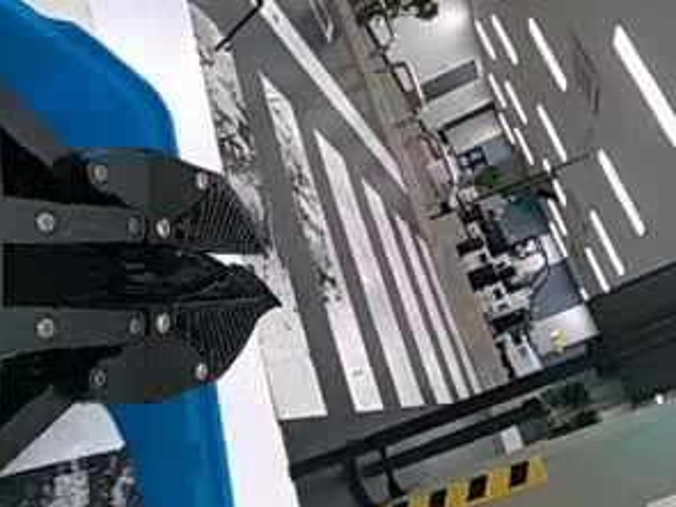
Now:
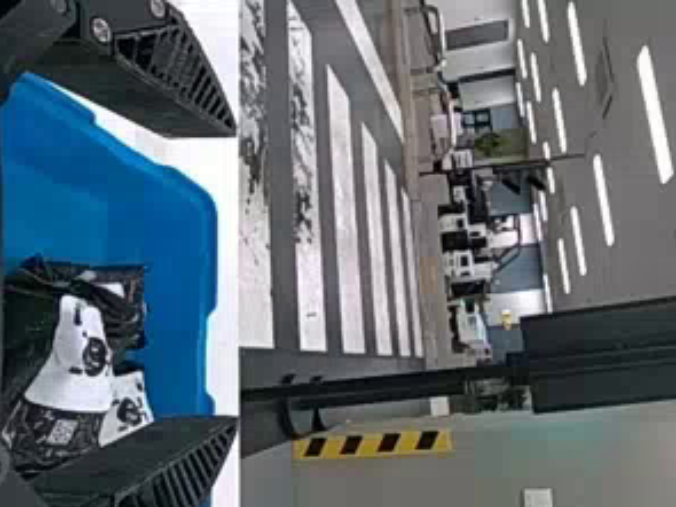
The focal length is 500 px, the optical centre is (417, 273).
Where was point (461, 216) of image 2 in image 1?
[482, 251]
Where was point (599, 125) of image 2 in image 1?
[593, 121]
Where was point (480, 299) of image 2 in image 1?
[524, 328]
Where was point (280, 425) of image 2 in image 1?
[354, 496]
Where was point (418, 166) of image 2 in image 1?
[426, 211]
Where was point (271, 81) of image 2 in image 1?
[262, 149]
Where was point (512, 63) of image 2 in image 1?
[489, 97]
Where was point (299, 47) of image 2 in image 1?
[282, 115]
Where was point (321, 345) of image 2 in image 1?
[377, 403]
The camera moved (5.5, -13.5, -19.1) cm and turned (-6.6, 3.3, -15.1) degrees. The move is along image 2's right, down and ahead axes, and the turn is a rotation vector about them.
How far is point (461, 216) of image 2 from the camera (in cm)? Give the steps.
In image 1: (482, 251)
Lens distortion: small
Without the rotation = (482, 251) rotated by (6.6, -3.3, 15.1) degrees = (465, 208)
Disparity in y = 208 − 216 = -8 px, too small to triangulate
Estimated depth ≈ 905.3 cm
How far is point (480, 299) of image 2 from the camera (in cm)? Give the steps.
In image 1: (524, 328)
Lens distortion: small
Without the rotation = (524, 328) rotated by (6.6, -3.3, 15.1) degrees = (484, 292)
Disparity in y = 292 − 299 = -7 px, too small to triangulate
Estimated depth ≈ 950.9 cm
